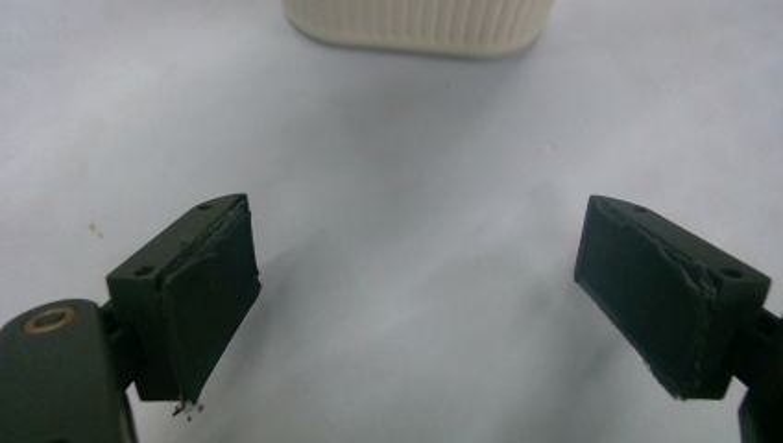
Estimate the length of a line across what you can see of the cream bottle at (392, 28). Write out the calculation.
Physical size ≈ 8.7 cm
Endpoints: (296, 28), (542, 28)
Size in pixels = 542 - 296 = 246 px
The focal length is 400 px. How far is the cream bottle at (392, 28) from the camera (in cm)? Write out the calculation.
Depth = focal length × physical size / size in pixels = 400 × 8.7 / 246 = 14.1 cm
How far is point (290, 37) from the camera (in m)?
0.148
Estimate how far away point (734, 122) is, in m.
0.134
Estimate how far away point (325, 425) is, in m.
0.098
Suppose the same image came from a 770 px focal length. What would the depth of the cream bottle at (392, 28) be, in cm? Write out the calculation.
Depth = focal length × physical size / size in pixels = 770 × 8.7 / 246 = 27.2 cm
